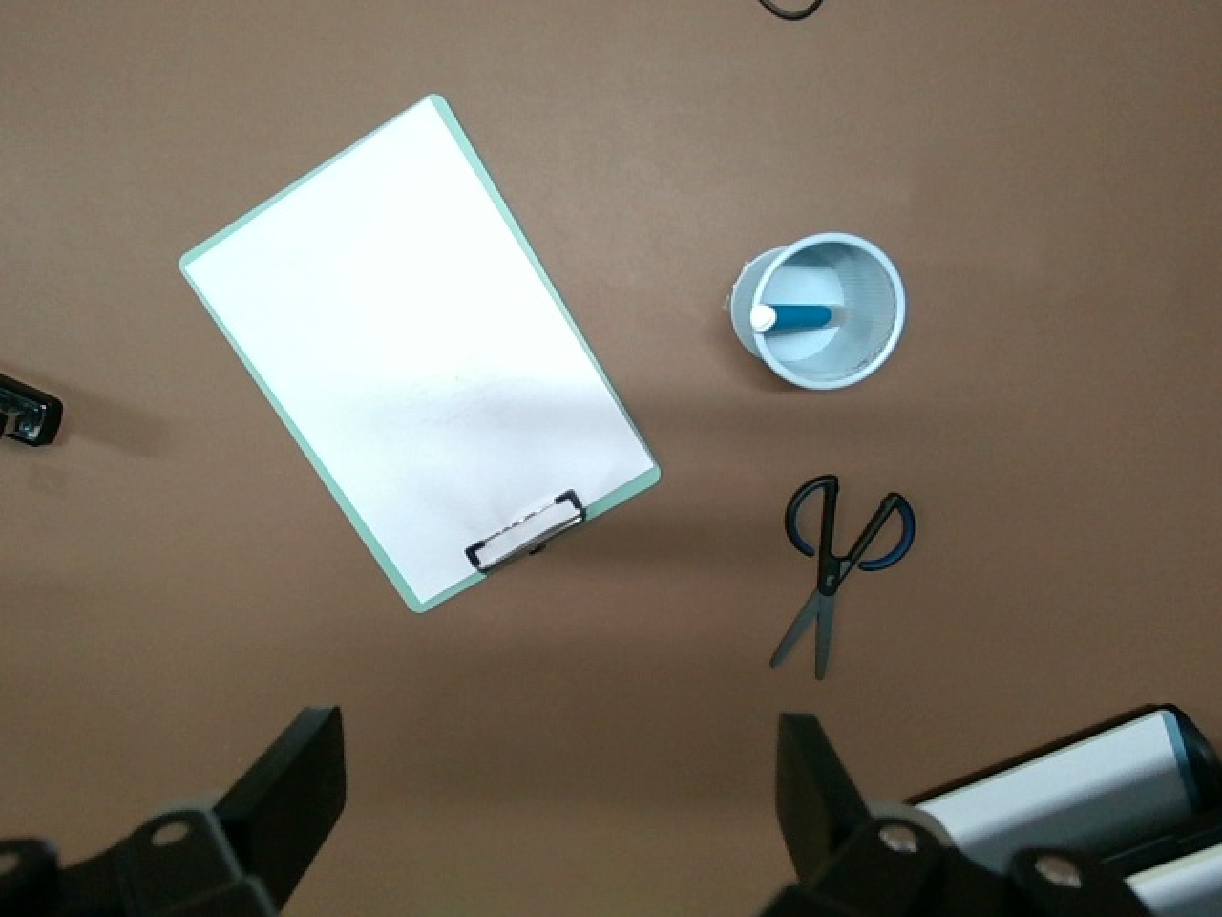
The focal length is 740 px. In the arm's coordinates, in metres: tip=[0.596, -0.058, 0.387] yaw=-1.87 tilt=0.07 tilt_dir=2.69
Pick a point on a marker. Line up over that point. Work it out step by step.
Marker: pixel (766, 316)
Going straight down, the gripper lands at: (601, 445)
Offset right in the picture ≈ 0.097 m
Offset up in the picture ≈ 0.090 m
Picture right, in the arm's axes = (cos(yaw), sin(yaw)) = (cos(-1.87), sin(-1.87)) = (-0.295, -0.956)
Picture up, in the arm's axes = (-sin(yaw), cos(yaw)) = (0.956, -0.295)
Move = offset right × picture right + offset up × picture up = 0.097 × (-0.295, -0.956) + 0.090 × (0.956, -0.295) = (0.057, -0.119) m
Target = tip + move = (0.596, -0.058) + (0.057, -0.119) = (0.653, -0.177) m
Length of the move = √(0.057² + (-0.119)²) = 0.132 m
Lined up before the move (within 0.02 m)? 0.132 ≥ 0.02, so no
